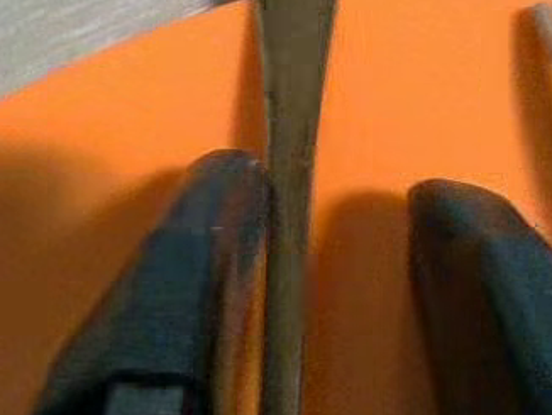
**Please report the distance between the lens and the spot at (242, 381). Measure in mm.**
approximately 93 millimeters

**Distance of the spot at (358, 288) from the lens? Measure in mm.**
approximately 103 millimeters

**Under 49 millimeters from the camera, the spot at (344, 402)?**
no

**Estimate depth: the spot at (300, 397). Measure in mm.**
approximately 96 millimeters

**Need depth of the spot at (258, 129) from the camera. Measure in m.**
approximately 0.117 meters

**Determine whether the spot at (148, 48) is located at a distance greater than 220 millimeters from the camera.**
no

